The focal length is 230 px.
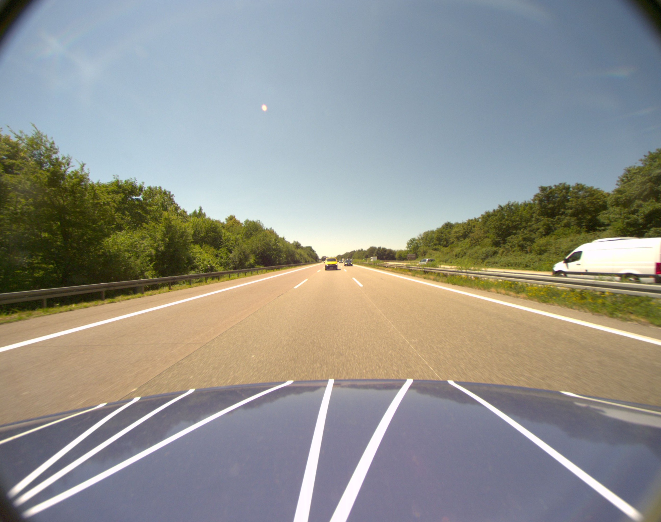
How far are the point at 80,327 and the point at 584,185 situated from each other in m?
56.2

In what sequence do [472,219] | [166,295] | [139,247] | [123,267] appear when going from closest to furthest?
[166,295], [123,267], [139,247], [472,219]

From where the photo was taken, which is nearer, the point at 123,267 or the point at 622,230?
the point at 123,267

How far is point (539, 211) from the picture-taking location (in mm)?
40378

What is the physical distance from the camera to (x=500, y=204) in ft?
151

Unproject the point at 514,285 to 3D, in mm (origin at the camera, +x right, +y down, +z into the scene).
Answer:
(8107, 948, 10304)

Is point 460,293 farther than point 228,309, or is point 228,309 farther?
point 460,293

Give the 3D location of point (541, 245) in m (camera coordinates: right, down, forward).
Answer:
(31.80, -2.69, 35.18)

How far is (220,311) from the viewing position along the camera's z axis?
25.8 ft

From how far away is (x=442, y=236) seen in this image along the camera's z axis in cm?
7529

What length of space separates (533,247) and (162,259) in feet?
158

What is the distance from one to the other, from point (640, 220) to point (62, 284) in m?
48.4

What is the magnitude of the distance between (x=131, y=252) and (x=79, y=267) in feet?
15.5

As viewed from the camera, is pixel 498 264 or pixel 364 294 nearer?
pixel 364 294

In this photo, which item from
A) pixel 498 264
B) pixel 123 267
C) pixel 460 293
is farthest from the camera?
pixel 498 264

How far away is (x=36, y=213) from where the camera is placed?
1035 cm

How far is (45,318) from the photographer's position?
731cm

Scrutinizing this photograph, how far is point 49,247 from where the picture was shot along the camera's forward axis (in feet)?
37.1

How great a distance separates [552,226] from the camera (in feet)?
122

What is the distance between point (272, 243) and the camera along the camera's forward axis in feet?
162

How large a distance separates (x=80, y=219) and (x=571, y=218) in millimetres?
55314

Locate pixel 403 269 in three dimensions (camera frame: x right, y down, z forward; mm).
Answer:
(8232, 626, 26675)

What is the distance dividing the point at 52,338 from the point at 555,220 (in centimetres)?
5383
